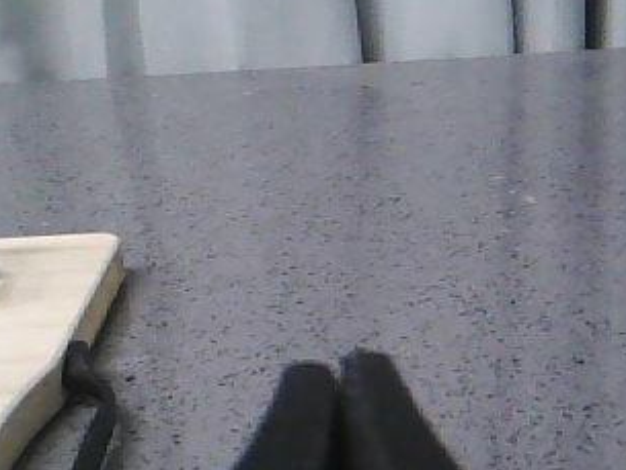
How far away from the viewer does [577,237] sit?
1.354ft

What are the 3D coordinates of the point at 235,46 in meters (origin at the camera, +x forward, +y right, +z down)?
(0.710, -0.056, -0.135)

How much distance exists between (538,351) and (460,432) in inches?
2.05

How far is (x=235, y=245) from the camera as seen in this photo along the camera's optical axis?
1.413 feet

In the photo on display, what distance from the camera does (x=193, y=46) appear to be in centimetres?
72.3

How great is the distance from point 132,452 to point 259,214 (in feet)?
0.587

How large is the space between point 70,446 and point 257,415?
0.181 feet

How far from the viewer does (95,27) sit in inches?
28.39

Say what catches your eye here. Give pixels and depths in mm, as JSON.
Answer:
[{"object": "black strap", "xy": [95, 454], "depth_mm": 281}]

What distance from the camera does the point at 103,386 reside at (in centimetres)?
31.1

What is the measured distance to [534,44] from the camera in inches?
27.89

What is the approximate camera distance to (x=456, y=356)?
13.16 inches

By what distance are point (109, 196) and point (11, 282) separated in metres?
0.133

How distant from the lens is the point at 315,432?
0.096 metres

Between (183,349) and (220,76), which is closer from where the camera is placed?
(183,349)

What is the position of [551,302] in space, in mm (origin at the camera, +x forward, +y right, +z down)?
(362, 86, 24)

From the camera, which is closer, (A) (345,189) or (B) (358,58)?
(A) (345,189)

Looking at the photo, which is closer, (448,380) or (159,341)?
(448,380)
